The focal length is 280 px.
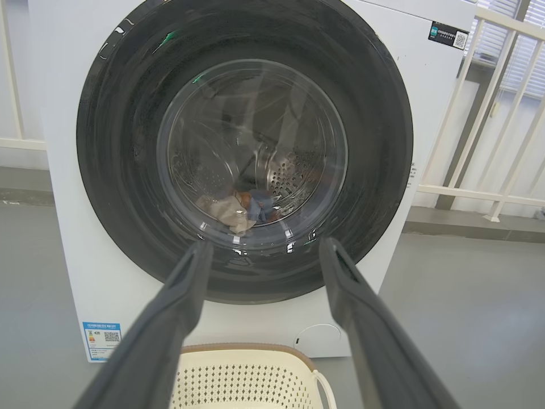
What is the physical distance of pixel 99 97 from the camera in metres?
0.312

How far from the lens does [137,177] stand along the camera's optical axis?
1.270ft

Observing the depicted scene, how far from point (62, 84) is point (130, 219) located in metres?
0.189

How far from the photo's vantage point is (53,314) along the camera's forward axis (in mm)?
621

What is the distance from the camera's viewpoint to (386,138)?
38.9cm

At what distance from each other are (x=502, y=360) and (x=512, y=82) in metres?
1.030

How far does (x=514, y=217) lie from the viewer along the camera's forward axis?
132.2 centimetres

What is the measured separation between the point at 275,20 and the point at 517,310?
116.0cm

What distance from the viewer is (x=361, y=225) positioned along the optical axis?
443 mm

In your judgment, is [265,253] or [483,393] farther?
[483,393]

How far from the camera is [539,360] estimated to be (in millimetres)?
716

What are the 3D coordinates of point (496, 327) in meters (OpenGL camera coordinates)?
(0.684, -0.376, -0.822)

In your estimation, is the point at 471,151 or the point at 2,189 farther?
the point at 471,151

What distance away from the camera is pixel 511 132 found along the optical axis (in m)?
1.130

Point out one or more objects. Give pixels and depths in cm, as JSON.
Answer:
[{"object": "white railing", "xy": [536, 113], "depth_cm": 110.2}]

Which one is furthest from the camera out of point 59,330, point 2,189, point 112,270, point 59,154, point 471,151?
point 471,151

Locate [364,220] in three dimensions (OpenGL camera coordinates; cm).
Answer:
(14.6, -2.6, -44.0)

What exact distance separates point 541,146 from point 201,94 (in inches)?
59.75
